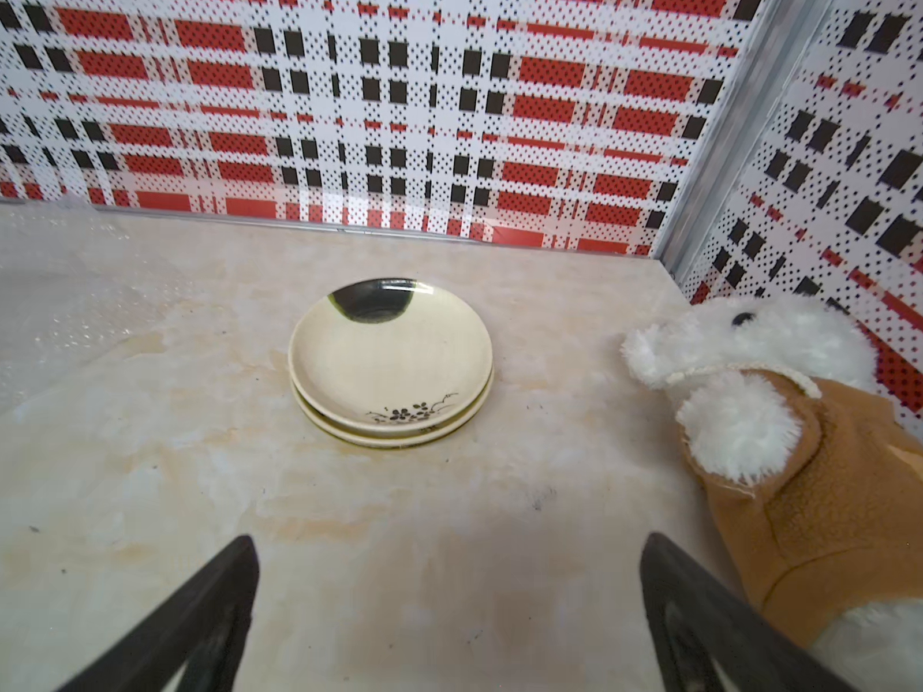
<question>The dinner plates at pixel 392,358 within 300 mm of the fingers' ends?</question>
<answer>yes</answer>
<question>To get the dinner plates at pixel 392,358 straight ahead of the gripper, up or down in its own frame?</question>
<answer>down</answer>
